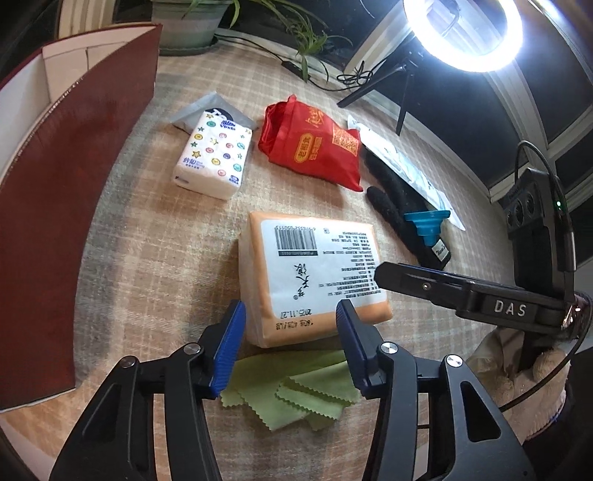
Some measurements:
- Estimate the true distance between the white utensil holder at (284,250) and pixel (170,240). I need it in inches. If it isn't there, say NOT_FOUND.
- NOT_FOUND
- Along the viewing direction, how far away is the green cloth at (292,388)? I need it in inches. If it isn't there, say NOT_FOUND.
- about 5.4 inches
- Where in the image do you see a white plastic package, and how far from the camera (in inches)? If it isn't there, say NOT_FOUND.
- (400,158), 11.7 inches
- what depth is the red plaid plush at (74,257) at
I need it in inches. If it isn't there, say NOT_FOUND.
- NOT_FOUND
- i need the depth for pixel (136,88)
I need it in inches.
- about 5.4 inches
